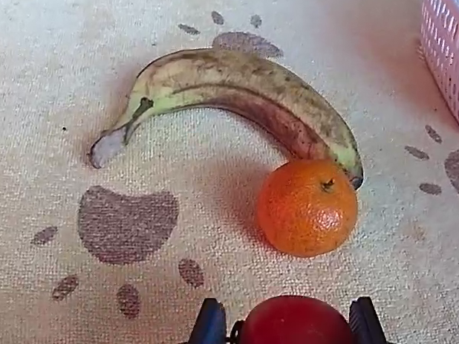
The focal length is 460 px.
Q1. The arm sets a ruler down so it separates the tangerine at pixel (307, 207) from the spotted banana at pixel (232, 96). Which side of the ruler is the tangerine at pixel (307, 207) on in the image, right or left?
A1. Right.

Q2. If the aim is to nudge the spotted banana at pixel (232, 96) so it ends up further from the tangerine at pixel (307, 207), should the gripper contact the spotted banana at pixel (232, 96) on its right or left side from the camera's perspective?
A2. Right.

